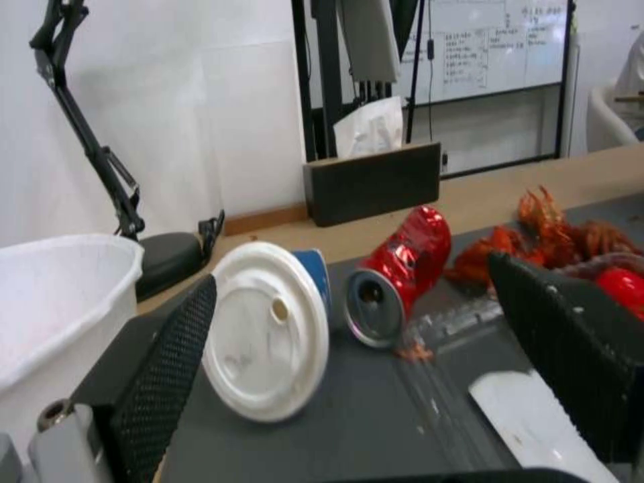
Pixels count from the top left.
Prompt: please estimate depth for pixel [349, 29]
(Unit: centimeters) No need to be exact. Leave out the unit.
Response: 138

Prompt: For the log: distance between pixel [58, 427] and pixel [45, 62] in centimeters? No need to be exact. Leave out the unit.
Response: 57

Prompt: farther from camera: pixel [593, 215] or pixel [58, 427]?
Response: pixel [593, 215]

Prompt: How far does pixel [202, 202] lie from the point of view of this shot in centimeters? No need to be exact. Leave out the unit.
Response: 62

